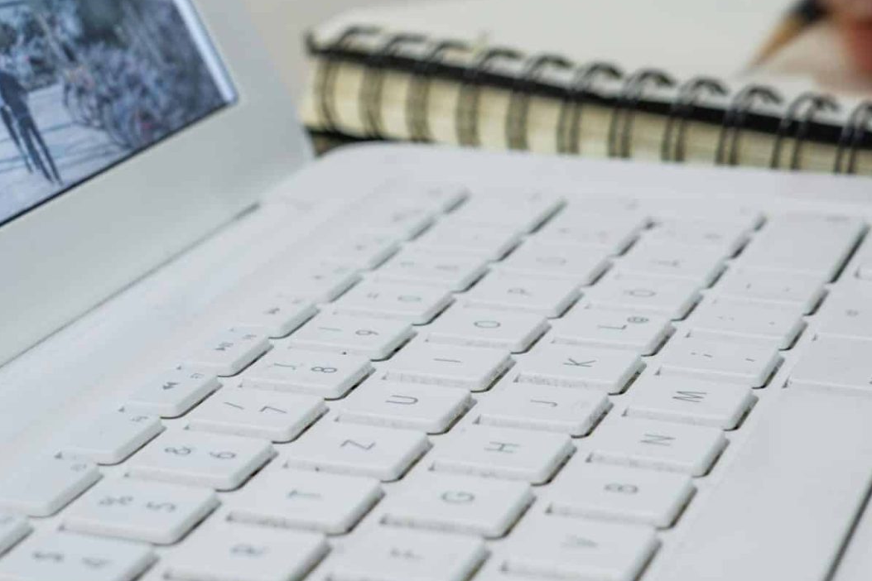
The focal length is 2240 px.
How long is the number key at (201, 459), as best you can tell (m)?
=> My estimate is 0.015 m.
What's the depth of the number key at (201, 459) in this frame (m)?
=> It's 0.243 m away.
